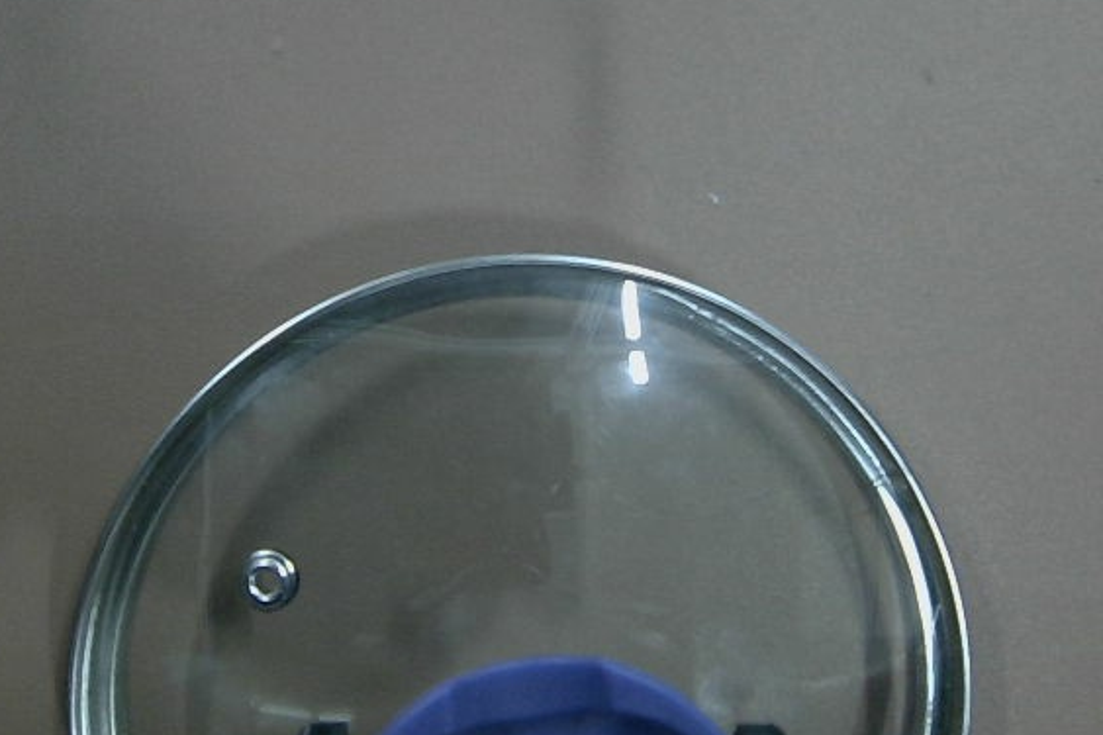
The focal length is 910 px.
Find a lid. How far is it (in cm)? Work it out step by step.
Pixel: (504, 459)
Opposite edges: (124, 497), (921, 497)
Apparent size = 921 - 124 = 797 px
True size ≈ 16.6 cm
Distance = focal length × true size / apparent size = 910 × 16.6 / 797 = 19.0 cm
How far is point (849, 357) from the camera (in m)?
0.192
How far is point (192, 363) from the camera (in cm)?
18.9
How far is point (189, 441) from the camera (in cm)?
18.9
